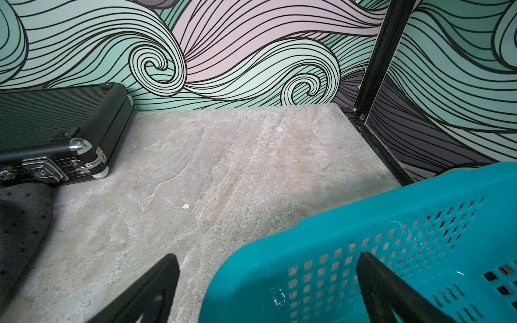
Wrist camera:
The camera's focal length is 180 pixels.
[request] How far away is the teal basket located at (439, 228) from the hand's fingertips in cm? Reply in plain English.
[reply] The separation between the fingertips and the teal basket measures 15.6 cm.
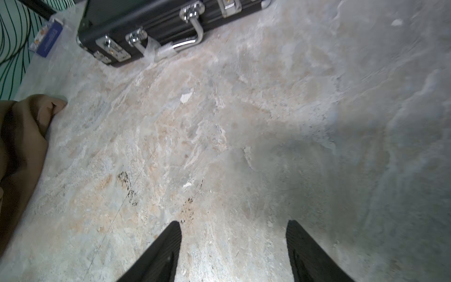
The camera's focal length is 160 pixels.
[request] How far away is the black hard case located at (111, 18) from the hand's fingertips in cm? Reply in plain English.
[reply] The separation between the fingertips and the black hard case measures 29.7 cm.
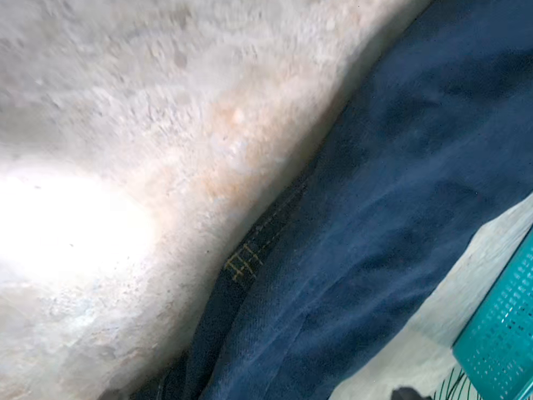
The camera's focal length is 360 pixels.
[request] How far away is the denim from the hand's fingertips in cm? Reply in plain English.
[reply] The separation between the fingertips and the denim measures 19.6 cm.
